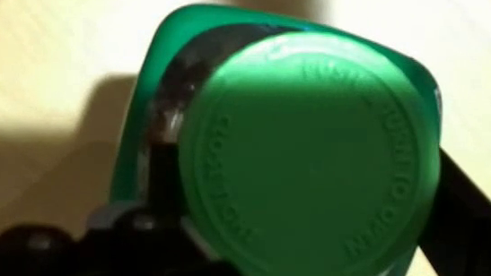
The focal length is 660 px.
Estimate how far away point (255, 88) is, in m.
0.139
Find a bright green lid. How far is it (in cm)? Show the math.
Location: (307, 136)
Edge pixels: (179, 163), (438, 163)
Span in the image = 438 - 179 = 259 px
Physical span ≈ 5.6 cm
Depth = focal length · physical span / span in the image = 660 · 5.6 / 259 = 14.3 cm
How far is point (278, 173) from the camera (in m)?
0.138
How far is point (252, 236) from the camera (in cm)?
13.7
